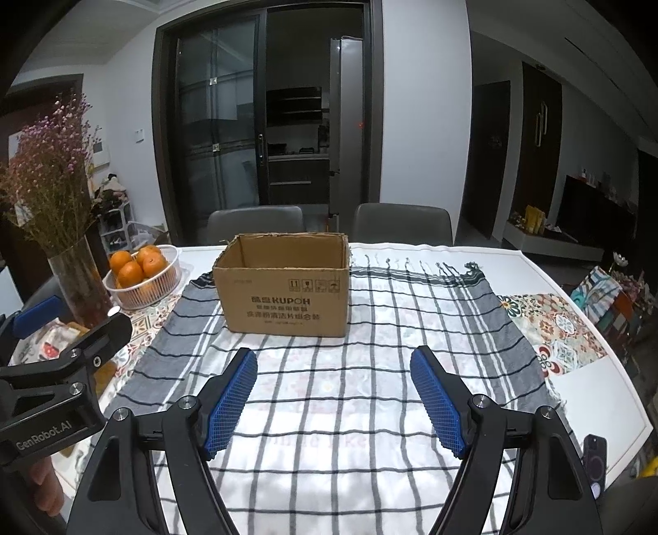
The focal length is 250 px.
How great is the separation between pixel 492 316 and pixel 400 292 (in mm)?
233

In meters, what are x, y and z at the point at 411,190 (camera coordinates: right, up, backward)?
(0.500, 0.596, -1.492)

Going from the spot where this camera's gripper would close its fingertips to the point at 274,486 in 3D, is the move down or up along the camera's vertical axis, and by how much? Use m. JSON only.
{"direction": "down", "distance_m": 0.218}

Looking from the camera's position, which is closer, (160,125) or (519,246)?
(160,125)

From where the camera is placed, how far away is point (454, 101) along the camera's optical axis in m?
1.140

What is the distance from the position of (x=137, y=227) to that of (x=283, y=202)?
2227 mm

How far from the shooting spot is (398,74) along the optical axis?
1.076 meters

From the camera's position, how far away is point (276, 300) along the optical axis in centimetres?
41.9

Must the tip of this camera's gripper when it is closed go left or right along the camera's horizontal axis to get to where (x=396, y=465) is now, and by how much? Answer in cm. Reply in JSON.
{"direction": "right", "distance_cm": 8.3}

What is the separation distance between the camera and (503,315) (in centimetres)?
48.6

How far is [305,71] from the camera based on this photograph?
2.460 metres

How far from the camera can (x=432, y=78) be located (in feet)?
3.507

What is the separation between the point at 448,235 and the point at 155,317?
0.955 m

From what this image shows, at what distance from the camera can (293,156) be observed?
307.0 cm

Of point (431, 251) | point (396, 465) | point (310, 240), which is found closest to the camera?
point (396, 465)

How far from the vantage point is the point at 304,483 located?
0.244 metres

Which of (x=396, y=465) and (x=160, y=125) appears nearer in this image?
(x=396, y=465)

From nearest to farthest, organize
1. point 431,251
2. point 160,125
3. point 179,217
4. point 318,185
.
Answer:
point 431,251 < point 160,125 < point 179,217 < point 318,185

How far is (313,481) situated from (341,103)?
185.3 centimetres

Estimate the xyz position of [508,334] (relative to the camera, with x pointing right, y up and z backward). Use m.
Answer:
(0.380, -0.110, -0.445)

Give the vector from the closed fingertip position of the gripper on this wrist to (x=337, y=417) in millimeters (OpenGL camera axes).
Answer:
(6, -157, -201)

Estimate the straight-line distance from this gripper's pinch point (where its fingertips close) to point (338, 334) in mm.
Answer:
336

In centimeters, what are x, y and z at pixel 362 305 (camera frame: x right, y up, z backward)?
(6.4, -4.8, -54.9)

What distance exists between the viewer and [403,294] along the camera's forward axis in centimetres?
58.2

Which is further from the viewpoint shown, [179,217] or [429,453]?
[179,217]

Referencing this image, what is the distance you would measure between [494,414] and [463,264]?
29.44 inches

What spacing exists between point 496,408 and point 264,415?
34.1cm
